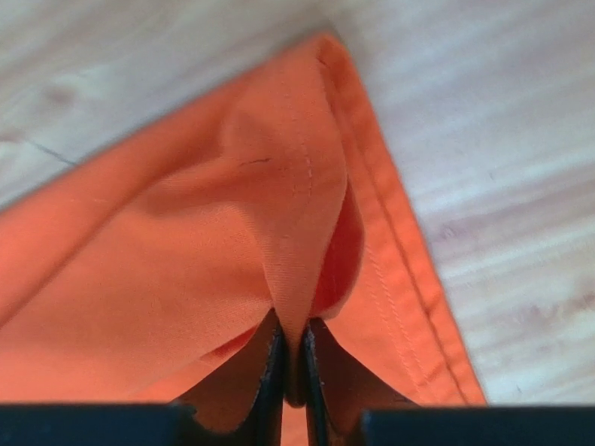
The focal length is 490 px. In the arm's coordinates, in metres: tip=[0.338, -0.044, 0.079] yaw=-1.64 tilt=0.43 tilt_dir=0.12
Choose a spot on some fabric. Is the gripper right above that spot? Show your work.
Fabric: pixel (238, 215)
Spot straight below the gripper: (309, 234)
Gap right in the image ≈ -0.027 m
Gap up in the image ≈ 0.011 m
Image right, in the arm's axes = (cos(yaw), sin(yaw)) = (cos(-1.64), sin(-1.64)) = (-0.069, -0.998)
Image up, in the arm's axes = (-sin(yaw), cos(yaw)) = (0.998, -0.069)
Move = gap right · image right + gap up · image up = -0.027 · (-0.069, -0.998) + 0.011 · (0.998, -0.069) = (0.013, 0.026) m
New position = tip + move = (0.338, -0.044) + (0.013, 0.026) = (0.351, -0.018) m
Length of the move = √(0.013² + 0.026²) = 0.029 m
Lined up (within 0.02 m)? 0.029 ≥ 0.02, so no
